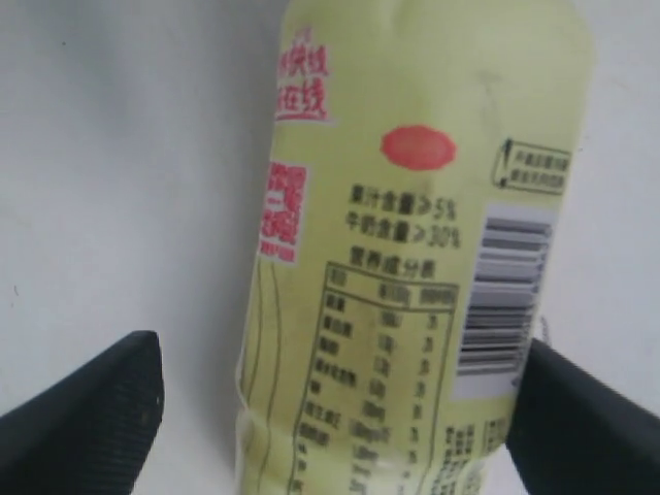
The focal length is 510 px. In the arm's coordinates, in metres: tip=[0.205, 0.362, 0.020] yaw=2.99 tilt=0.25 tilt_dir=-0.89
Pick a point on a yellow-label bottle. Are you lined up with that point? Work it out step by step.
Yellow-label bottle: pixel (413, 258)
Spot straight below the gripper: (326, 363)
Offset right in the picture ≈ 0.019 m
Offset up in the picture ≈ 0.034 m
Picture right, in the arm's axes = (cos(yaw), sin(yaw)) = (cos(2.99), sin(2.99)) = (-0.989, 0.151)
Picture up, in the arm's axes = (-sin(yaw), cos(yaw)) = (-0.151, -0.989)
Move = offset right × picture right + offset up × picture up = 0.019 × (-0.989, 0.151) + 0.034 × (-0.151, -0.989) = (-0.024, -0.031) m
New position = tip + move = (0.205, 0.362) + (-0.024, -0.031) = (0.181, 0.331) m
Distance to move = √((-0.024)² + (-0.031)²) = 0.039 m
Lined up (within 0.02 m)? 0.039 ≥ 0.02, so no
